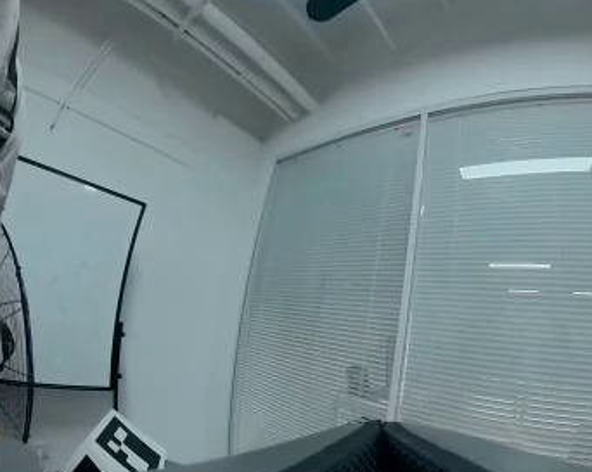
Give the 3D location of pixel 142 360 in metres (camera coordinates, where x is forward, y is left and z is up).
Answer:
(1.557, 1.030, -0.737)

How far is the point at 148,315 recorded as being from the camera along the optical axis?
1658 mm

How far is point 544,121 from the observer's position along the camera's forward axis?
808mm

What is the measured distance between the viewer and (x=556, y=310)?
553mm

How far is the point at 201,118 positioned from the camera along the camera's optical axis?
211.7 centimetres

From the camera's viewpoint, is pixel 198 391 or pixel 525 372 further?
pixel 198 391

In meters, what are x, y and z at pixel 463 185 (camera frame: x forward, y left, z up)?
(0.990, -0.704, 0.249)

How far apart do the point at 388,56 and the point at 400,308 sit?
6.015 ft

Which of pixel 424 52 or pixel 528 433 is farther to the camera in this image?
pixel 424 52

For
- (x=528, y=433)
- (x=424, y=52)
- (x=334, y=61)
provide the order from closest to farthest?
(x=528, y=433)
(x=424, y=52)
(x=334, y=61)

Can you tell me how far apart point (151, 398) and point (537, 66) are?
297.8cm

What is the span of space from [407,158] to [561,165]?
0.732 metres

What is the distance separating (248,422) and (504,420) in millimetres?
1487

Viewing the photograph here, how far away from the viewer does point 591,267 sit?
1.672 ft

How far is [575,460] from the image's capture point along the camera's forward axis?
29.9 cm

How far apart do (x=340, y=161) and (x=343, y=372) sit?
1223 mm

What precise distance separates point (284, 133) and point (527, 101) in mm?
1768

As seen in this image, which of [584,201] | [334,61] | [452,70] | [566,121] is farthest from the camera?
[334,61]

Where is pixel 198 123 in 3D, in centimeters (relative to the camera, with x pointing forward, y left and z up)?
(209.2, 78.3, 87.7)

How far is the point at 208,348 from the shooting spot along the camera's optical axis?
1.850 metres

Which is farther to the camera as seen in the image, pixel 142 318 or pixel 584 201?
pixel 142 318

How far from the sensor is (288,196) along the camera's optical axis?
1878 mm

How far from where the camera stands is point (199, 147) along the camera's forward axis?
6.848ft
